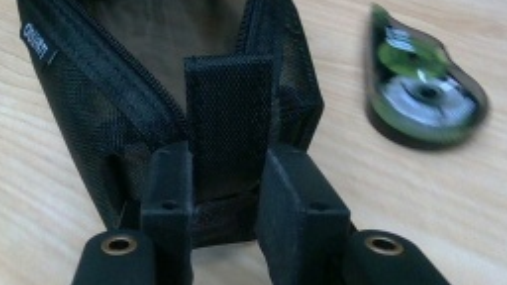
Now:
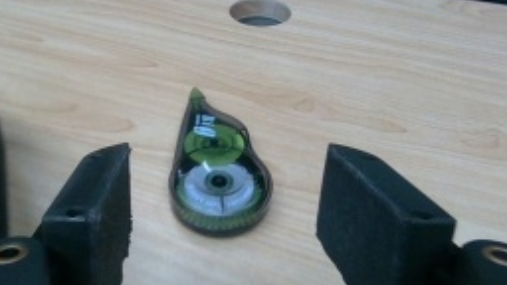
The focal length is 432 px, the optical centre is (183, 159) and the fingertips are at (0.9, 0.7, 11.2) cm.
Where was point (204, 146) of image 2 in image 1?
[401, 58]
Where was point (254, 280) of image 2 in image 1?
[472, 194]
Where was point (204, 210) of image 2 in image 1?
[420, 119]
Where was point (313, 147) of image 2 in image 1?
out of view
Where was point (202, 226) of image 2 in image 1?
[416, 135]
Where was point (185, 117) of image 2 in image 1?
[367, 32]
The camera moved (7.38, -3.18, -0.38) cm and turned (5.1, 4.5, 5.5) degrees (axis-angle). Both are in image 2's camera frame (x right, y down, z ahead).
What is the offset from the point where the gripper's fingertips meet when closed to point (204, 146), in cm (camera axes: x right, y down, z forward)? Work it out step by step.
In image 1: (401, 58)
Lens distortion: small
Corrected for the turn = (401, 58) rotated by (-5.1, -4.5, -5.5) degrees = (348, 83)
Shift in x = 348 - 204 = 144 px
Pixels from centre = 348 - 183 = 165 px
Depth = (focal length * move right - pixels from centre * move ahead) / shift = (432 * 7.38 - 165 * (-0.38)) / 144 = (3188.16 - (-62.7)) / 144 = 3250.86 / 144 = 22.6 cm
Right of the camera = (x - centre x) * depth / focal length = (204 - 183) * 22.6 / 432 = 1.1 cm
Down from the camera = (y - centre y) * depth / focal length = (146 - 159) * 22.6 / 432 = -0.7 cm
Offset = (right, down, depth) - fingertips = (1.1, -0.7, 22.6) - (0.9, 0.7, 11.2) = (0.2, -1.4, 11.4) cm
Between the fingers? no
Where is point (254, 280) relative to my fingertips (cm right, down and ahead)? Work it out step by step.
In image 1: (472, 194)
Lens distortion: small
Corrected for the turn = (472, 194) rotated by (-5.1, -4.5, -5.5) degrees = (431, 205)
Shift in x = 431 - 254 = 177 px
Pixels from centre = 431 - 183 = 248 px
Depth = (focal length * move right - pixels from centre * move ahead) / shift = (432 * 7.38 - 248 * (-0.38)) / 177 = (3188.16 - (-94.24)) / 177 = 3282.4 / 177 = 18.5 cm
Right of the camera = (x - centre x) * depth / focal length = (254 - 183) * 18.5 / 432 = 3.0 cm
Down from the camera = (y - centre y) * depth / focal length = (280 - 159) * 18.5 / 432 = 5.2 cm
Offset = (right, down, depth) - fingertips = (3.0, 5.2, 18.5) - (0.9, 0.7, 11.2) = (2.1, 4.5, 7.3) cm
Between the fingers? no
